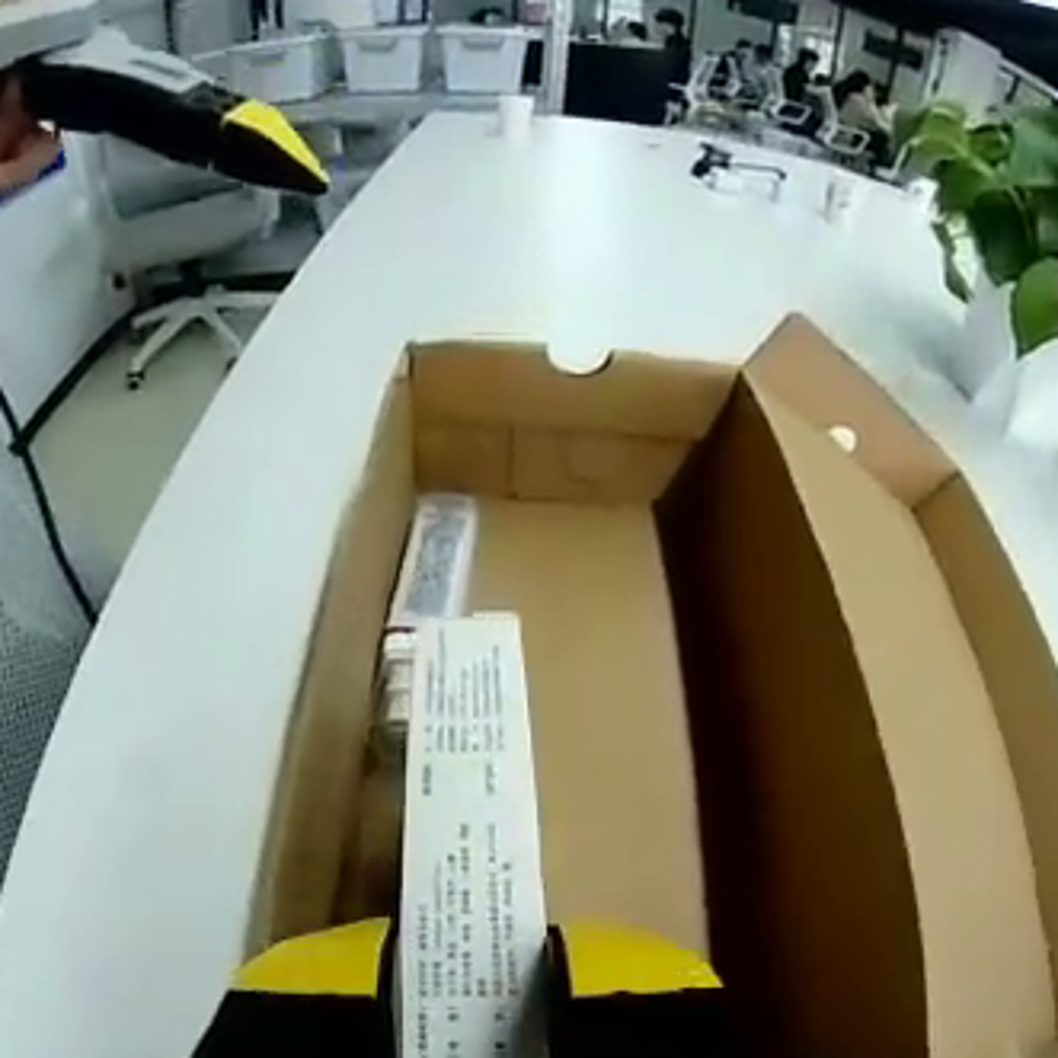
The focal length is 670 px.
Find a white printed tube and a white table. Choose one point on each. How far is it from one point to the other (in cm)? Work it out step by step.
White printed tube: pixel (468, 835), depth: about 13.3 cm
White table: pixel (186, 676), depth: about 27.2 cm
Offset across the image: about 12.5 cm
Depth offset = 27.2 - 13.3 = 13.9 cm
Distance = sqrt(offset across the image^2 + depth offset^2) = sqrt(12.5^2 + 13.9^2) = 18.7 cm
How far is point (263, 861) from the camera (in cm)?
22.5
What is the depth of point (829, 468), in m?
0.260
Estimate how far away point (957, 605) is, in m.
0.284
